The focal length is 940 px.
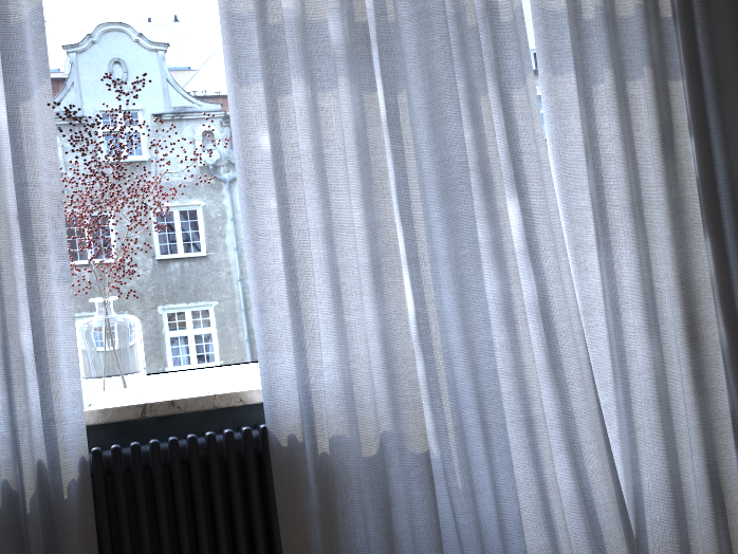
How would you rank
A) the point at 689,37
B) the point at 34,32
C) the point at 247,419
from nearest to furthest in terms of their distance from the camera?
the point at 34,32 → the point at 247,419 → the point at 689,37

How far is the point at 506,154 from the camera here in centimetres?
261

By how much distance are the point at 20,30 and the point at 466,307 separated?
4.26 ft

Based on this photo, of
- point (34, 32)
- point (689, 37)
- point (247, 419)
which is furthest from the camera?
point (689, 37)

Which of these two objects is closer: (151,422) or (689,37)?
(151,422)

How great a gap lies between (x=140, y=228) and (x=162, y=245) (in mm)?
78

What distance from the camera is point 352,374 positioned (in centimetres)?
240

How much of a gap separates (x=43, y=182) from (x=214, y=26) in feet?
2.74

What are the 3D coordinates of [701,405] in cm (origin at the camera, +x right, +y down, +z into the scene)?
(97, 37, 268)

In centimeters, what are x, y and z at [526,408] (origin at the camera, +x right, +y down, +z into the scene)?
(42, 35, 249)

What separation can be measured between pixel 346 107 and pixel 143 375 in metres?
0.90

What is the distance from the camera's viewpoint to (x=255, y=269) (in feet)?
7.91

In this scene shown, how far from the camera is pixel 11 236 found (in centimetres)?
227

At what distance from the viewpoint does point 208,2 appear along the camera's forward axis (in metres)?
2.86

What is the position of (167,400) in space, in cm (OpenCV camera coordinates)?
(-52, 32, 244)

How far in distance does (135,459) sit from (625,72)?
5.65 ft

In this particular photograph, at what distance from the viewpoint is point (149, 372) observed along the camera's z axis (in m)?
2.69

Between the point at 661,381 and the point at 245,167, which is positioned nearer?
the point at 245,167

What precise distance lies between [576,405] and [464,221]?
58 cm

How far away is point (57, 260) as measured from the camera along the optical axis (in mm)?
2295

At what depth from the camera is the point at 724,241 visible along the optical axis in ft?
8.94

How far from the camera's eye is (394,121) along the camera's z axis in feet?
8.21
